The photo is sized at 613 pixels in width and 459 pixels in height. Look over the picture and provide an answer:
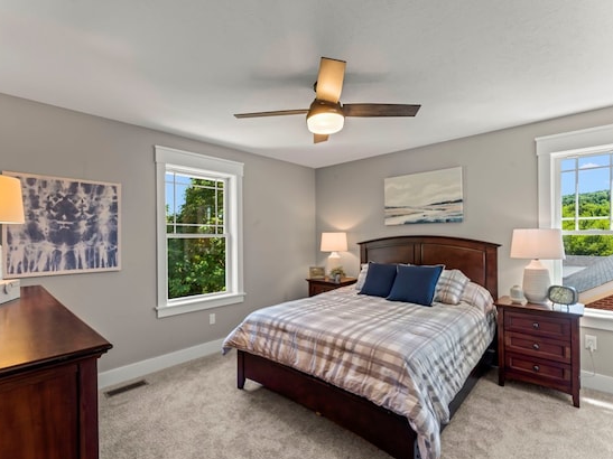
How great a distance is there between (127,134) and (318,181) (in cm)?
287

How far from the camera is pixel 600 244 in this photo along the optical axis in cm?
311

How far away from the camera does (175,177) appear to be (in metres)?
3.53

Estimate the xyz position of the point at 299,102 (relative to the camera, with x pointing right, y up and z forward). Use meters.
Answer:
(-0.06, 1.03, 2.61)

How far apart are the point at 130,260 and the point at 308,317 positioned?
1843 mm

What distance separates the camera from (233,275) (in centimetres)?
405

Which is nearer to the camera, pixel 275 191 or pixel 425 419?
pixel 425 419

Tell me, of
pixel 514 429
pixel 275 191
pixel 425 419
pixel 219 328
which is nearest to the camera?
pixel 425 419

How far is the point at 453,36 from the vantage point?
1.84 metres

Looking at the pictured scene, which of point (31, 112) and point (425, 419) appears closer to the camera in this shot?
point (425, 419)

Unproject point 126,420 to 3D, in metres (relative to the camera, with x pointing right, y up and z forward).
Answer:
(-1.34, -1.42, 2.31)

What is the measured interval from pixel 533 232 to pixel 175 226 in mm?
3523

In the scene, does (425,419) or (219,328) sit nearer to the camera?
(425,419)

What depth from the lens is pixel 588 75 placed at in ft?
7.75

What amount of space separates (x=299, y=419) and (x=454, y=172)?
9.97 ft

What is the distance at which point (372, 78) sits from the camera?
227 cm

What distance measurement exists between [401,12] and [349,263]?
11.6 ft

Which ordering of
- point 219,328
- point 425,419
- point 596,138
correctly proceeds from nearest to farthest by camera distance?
point 425,419
point 596,138
point 219,328

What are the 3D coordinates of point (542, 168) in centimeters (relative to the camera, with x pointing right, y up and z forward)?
(228, 59, 326)

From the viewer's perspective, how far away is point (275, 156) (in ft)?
14.3

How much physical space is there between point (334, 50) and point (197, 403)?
2771 mm

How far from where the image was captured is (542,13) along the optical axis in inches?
66.6

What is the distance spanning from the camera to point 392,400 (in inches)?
71.8
